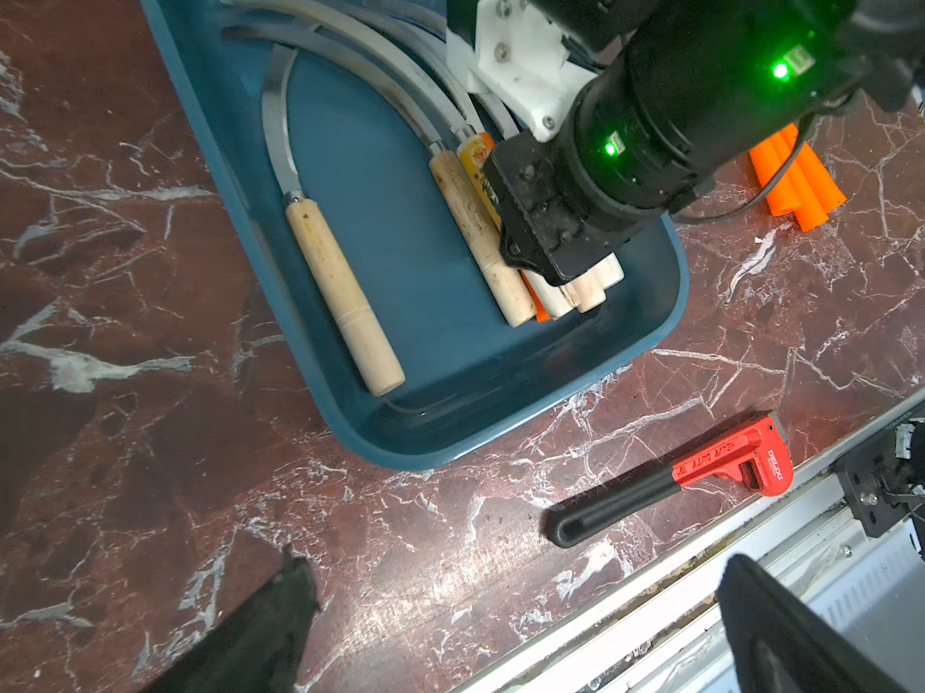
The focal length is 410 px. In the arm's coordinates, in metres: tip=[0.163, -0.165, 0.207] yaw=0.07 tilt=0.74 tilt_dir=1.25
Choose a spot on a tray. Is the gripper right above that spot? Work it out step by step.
Tray: at (460, 444)
Going straight down, the gripper lands at: (420, 480)
Offset right in the picture ~ 0.012 m
Offset up in the picture ~ 0.024 m
Picture right, in the arm's axes = (cos(yaw), sin(yaw)) = (cos(0.07), sin(0.07)) = (0.998, 0.070)
Picture up, in the arm's axes = (-sin(yaw), cos(yaw)) = (-0.070, 0.998)
Move = offset right * picture right + offset up * picture up = 0.012 * (0.998, 0.070) + 0.024 * (-0.070, 0.998) = (0.010, 0.025) m
New position = tip + move = (0.163, -0.165) + (0.010, 0.025) = (0.173, -0.140) m
Length of the move = sqrt(0.010**2 + 0.025**2) = 0.027 m
Lined up (within 0.02 m)? 0.027 >= 0.02, so no
